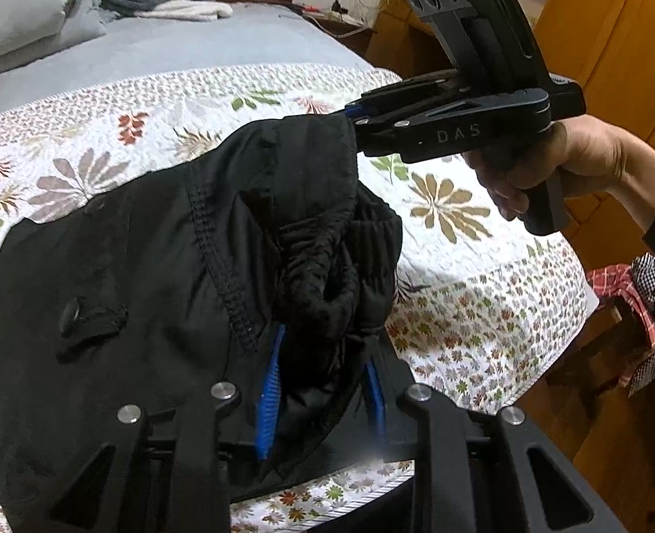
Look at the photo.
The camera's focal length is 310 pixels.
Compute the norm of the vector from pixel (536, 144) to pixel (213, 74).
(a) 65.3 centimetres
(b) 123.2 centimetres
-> a
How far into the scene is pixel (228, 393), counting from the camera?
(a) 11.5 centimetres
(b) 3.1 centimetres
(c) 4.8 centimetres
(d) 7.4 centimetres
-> d
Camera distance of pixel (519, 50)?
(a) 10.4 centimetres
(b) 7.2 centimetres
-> a
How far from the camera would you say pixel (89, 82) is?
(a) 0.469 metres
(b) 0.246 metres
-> a
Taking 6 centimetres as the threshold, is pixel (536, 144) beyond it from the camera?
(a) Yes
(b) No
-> a
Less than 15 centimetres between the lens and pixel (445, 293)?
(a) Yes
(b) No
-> b
